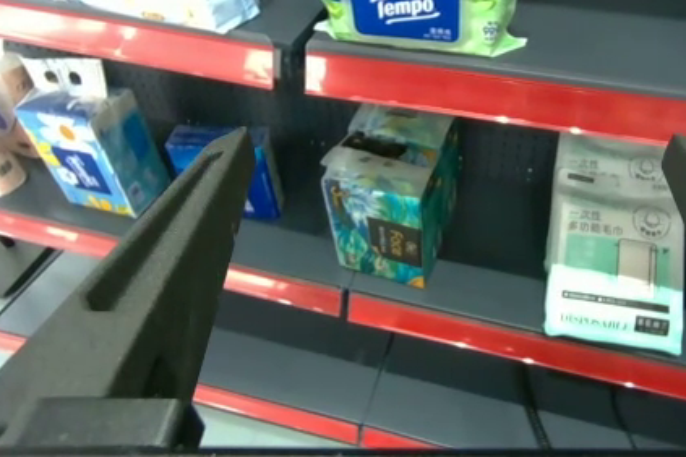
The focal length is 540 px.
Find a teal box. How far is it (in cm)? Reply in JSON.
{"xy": [90, 132], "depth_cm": 70.7}
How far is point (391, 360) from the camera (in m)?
1.007
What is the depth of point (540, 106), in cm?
45.2
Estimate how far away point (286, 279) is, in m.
0.744
